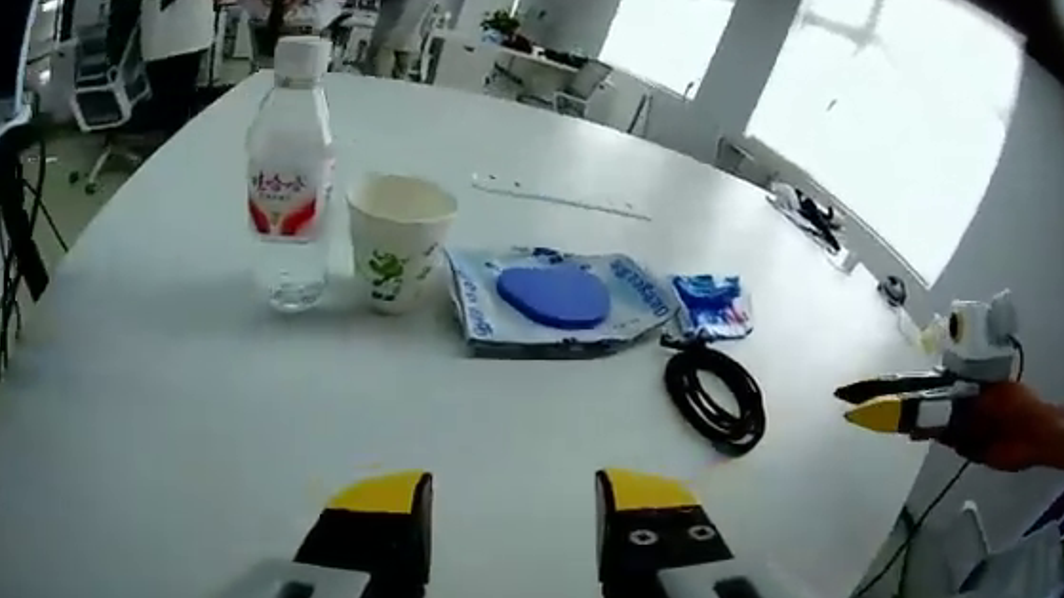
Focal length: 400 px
[request] If the image is turned a quarter turn clockwise, does the small blue-and-pink packet at (x=712, y=301) end up higher or lower than the paper cup?
[reply] lower
[request] Suppose each object is pasted where the other one was. Is the paper cup now to the left or right of the small blue-and-pink packet at (x=712, y=301)?
[reply] right
[request] Would the paper cup need a longer hook than the small blue-and-pink packet at (x=712, y=301) to pull it in to the camera?
[reply] no
[request] If both were identical tools, which would look smaller to this wrist camera, the paper cup or the small blue-and-pink packet at (x=712, y=301)?
[reply] the small blue-and-pink packet
